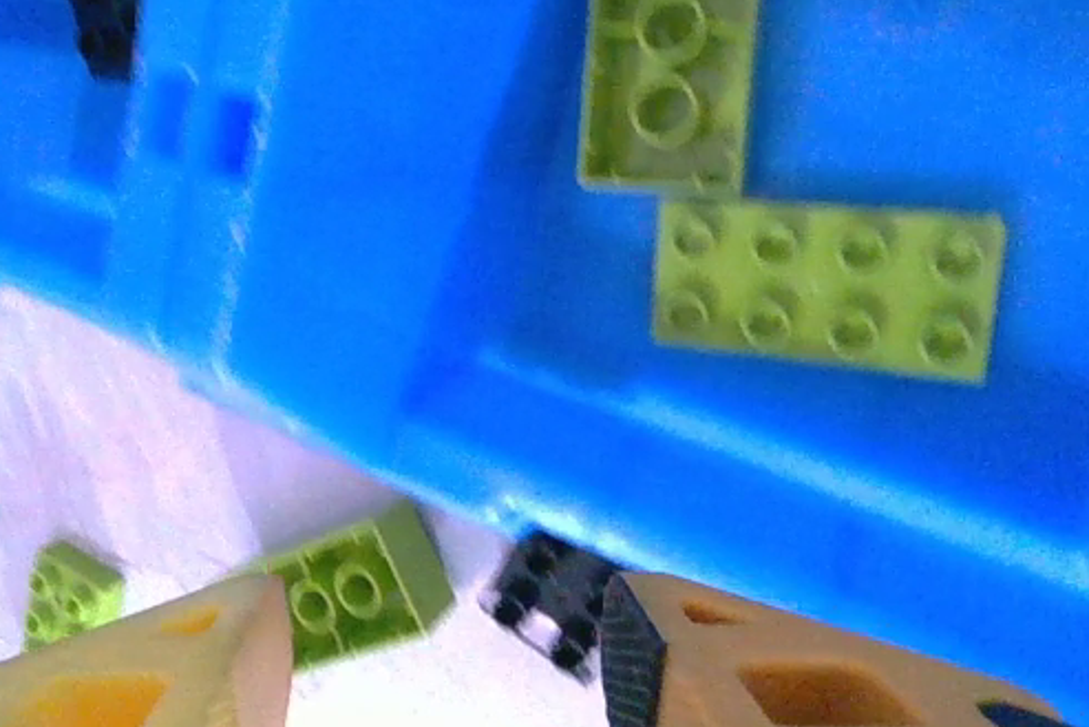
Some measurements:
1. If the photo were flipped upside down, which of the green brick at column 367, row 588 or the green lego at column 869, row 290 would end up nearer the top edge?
the green brick
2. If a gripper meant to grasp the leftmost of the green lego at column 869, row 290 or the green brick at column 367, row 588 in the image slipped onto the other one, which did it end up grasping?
the green lego
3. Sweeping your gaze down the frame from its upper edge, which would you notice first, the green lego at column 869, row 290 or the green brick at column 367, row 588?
the green lego
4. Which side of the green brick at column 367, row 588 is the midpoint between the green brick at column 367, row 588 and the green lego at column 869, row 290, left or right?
right
